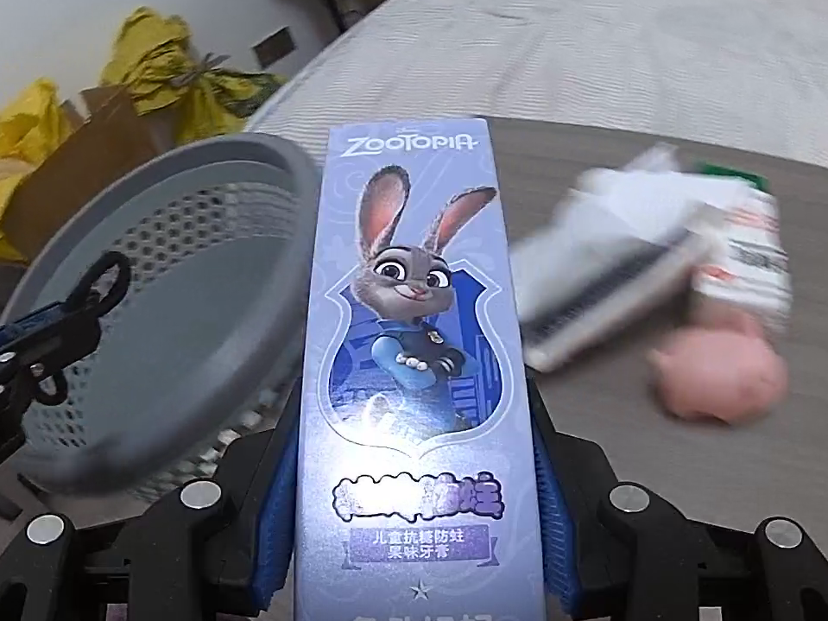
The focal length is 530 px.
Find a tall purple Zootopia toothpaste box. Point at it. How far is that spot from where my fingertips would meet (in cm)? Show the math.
Where the fingertips would meet: pixel (416, 421), depth: about 12.9 cm
Tall purple Zootopia toothpaste box: pixel (418, 516), depth: about 8.5 cm
Ahead = object depth - fingertip depth = 8.5 - 12.9 = -4.4 cm
Right of the fingertips: about 0.0 cm
Down from the fingertips: about 0.5 cm
Total distance = sqrt(ahead^2 + right^2 + down^2) = sqrt((-4.4)^2 + 0.0^2 + 0.5^2) = 4.4 cm
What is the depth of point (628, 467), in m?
0.171
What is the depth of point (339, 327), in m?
0.106
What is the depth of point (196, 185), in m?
0.383
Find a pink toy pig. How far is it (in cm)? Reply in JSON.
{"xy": [730, 377], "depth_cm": 15.6}
